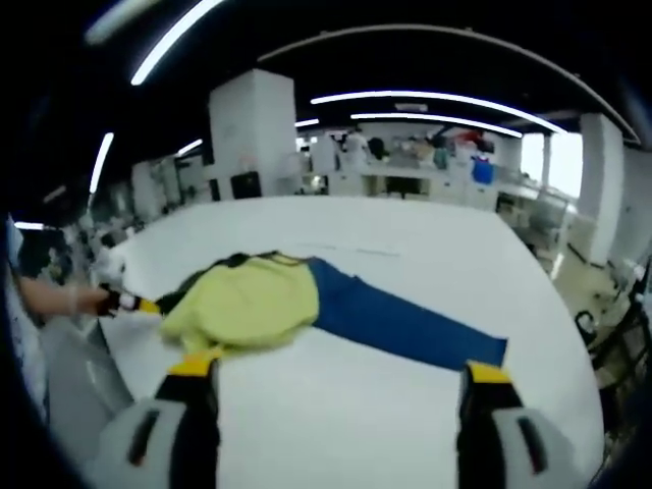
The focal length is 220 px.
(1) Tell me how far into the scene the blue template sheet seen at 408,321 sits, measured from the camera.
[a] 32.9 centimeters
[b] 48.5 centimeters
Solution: a
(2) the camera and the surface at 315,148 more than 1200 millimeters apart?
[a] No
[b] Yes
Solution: b
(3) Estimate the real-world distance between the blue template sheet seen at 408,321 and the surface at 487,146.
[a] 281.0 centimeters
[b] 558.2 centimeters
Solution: b
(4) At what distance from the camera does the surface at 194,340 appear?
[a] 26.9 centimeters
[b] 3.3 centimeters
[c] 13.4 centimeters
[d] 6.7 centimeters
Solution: a
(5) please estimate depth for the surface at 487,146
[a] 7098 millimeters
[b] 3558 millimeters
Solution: b
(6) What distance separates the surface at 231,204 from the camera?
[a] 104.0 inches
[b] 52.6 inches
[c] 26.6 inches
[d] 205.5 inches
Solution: b
